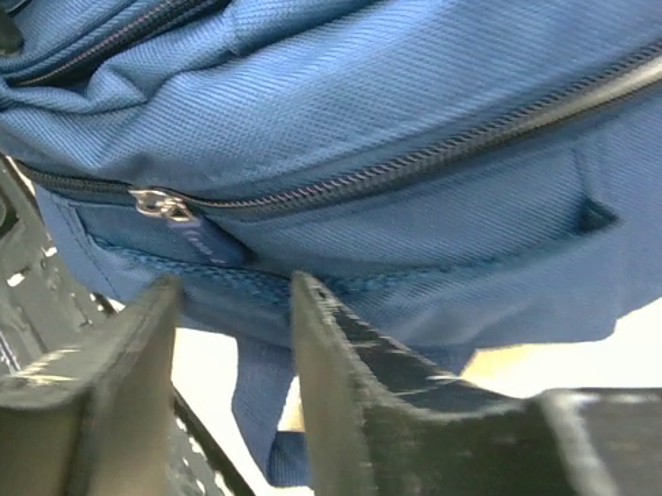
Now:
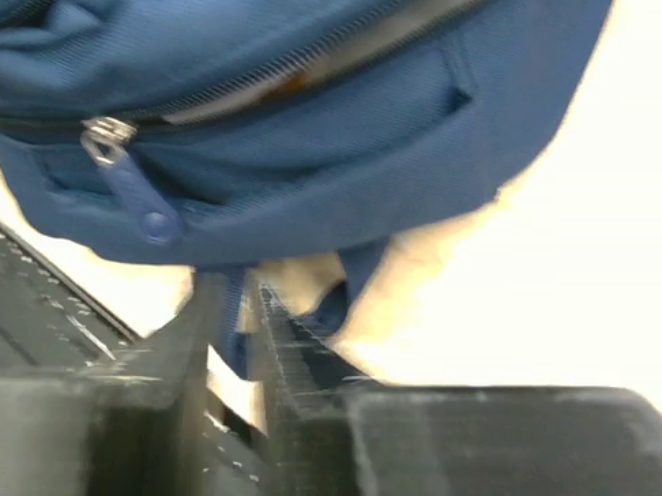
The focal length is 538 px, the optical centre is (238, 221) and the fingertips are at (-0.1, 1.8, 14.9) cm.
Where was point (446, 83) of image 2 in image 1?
[575, 191]
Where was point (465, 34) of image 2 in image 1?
[607, 135]
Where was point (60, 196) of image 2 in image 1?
[105, 253]
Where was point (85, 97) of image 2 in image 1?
[117, 174]
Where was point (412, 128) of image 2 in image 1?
[526, 241]
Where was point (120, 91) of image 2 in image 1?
[155, 177]
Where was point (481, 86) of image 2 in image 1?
[621, 200]
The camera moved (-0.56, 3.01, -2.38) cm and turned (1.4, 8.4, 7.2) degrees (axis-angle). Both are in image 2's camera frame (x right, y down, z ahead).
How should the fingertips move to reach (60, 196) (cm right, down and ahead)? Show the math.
In image 1: (105, 253)
Lens distortion: small
Corrected for the turn = (105, 253) rotated by (-1.4, -8.4, -7.2) degrees = (24, 290)
Shift in y = 290 - 196 = 94 px
Pixels from centre = 290 - 221 = 69 px
Depth = (focal length · move down - pixels from centre · move ahead) / shift = (538 · 3.01 - 69 · (-2.38)) / 94 = (1619.38 - (-164.22)) / 94 = 1783.6 / 94 = 19.0 cm
Right of the camera = (x - centre x) · depth / focal length = (60 - 238) · 19.0 / 538 = -6.3 cm
Down from the camera = (y - centre y) · depth / focal length = (196 - 221) · 19.0 / 538 = -0.9 cm
Offset = (right, down, depth) - fingertips = (-6.3, -0.9, 19.0) - (-0.1, 1.8, 14.9) = (-6.2, -2.7, 4.1) cm
Between the fingers? no
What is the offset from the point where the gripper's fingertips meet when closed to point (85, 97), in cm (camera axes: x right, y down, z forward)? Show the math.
In image 1: (117, 174)
Lens distortion: small
Corrected for the turn = (117, 174) rotated by (-1.4, -8.4, -7.2) degrees = (27, 207)
Shift in y = 207 - 97 = 110 px
Pixels from centre = 207 - 221 = -14 px
Depth = (focal length · move down - pixels from centre · move ahead) / shift = (538 · 3.01 - (-14) · (-2.38)) / 110 = (1619.38 - 33.32) / 110 = 1586.06 / 110 = 14.4 cm
Right of the camera = (x - centre x) · depth / focal length = (85 - 238) · 14.4 / 538 = -4.1 cm
Down from the camera = (y - centre y) · depth / focal length = (97 - 221) · 14.4 / 538 = -3.3 cm
Offset = (right, down, depth) - fingertips = (-4.1, -3.3, 14.4) - (-0.1, 1.8, 14.9) = (-4.0, -5.1, -0.5) cm
Between the fingers? no
